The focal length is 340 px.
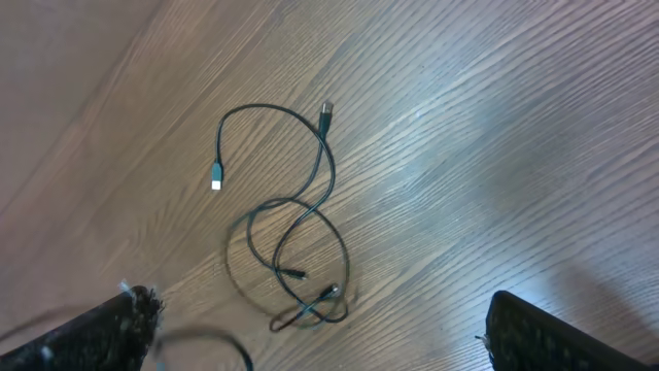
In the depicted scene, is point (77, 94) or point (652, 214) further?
point (77, 94)

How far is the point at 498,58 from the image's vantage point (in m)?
0.36

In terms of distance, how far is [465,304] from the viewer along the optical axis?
0.41 meters

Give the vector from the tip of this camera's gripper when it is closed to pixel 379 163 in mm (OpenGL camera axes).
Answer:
(68, 61, -332)

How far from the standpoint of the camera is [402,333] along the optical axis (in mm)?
446

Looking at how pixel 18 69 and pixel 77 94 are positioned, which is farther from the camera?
pixel 77 94

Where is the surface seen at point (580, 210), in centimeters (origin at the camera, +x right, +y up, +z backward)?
(27.1, -2.9, -35.3)

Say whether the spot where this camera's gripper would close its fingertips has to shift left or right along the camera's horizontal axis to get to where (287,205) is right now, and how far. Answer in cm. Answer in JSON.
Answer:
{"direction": "left", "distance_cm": 5.6}

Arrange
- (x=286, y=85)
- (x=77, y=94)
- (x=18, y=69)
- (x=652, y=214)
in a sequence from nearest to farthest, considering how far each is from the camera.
(x=652, y=214) → (x=286, y=85) → (x=18, y=69) → (x=77, y=94)

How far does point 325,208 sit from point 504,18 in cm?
30.6

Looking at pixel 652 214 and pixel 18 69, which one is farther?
pixel 18 69

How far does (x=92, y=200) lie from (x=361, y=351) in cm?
57.8

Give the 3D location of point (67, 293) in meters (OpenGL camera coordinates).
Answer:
(-0.566, -0.239, -0.722)

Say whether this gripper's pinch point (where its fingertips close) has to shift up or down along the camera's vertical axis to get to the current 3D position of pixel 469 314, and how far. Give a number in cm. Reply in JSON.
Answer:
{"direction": "down", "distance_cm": 12.7}

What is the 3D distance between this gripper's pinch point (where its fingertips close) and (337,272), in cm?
38.6

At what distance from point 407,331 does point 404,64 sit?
13.49 inches

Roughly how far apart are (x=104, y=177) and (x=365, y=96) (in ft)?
1.71

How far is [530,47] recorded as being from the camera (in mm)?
351

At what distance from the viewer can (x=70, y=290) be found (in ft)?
2.35

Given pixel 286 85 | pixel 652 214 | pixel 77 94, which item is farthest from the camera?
pixel 77 94

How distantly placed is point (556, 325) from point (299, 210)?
0.42m

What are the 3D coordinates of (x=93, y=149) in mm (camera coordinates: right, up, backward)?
(-443, 65, -629)

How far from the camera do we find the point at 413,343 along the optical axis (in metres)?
0.44

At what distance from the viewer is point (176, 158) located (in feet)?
1.82

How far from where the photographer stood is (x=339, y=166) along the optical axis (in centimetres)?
44.8

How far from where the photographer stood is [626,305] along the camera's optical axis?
34.9 centimetres

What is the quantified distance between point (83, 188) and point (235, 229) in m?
0.36
